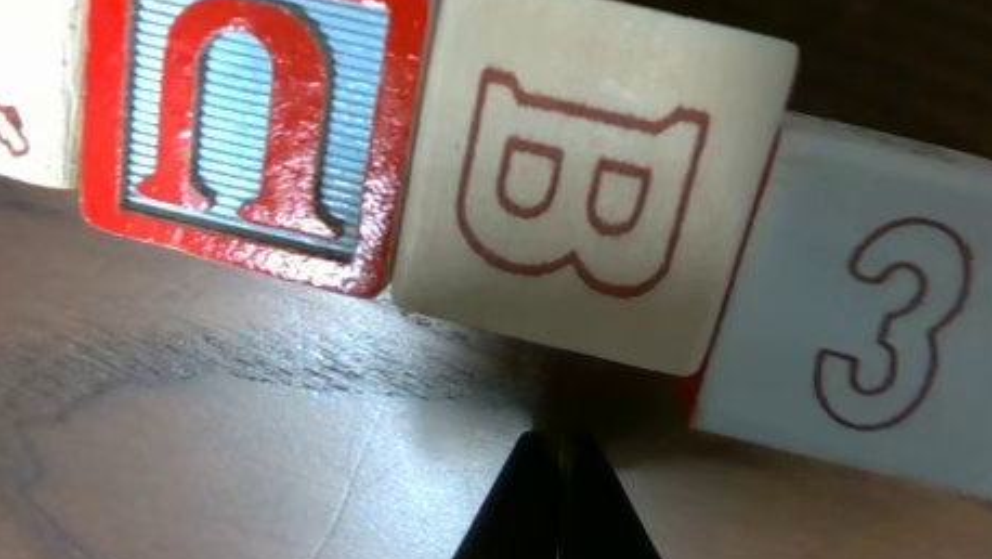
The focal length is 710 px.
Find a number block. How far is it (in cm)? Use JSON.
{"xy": [932, 263], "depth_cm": 5.9}
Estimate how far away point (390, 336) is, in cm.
9.8
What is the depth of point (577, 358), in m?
0.096
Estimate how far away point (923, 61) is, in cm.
8.2
